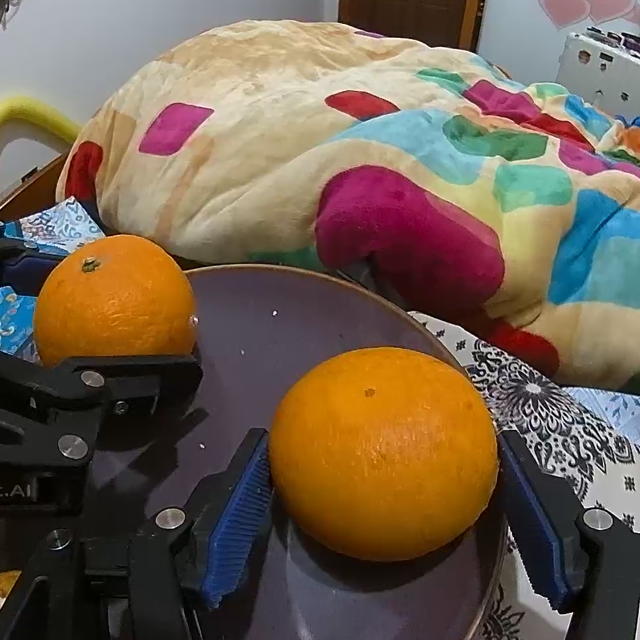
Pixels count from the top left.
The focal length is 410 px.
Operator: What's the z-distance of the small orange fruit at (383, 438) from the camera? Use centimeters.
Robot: Roughly 9.2 centimeters.
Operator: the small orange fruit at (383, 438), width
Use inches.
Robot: Somewhere near 2.3 inches.
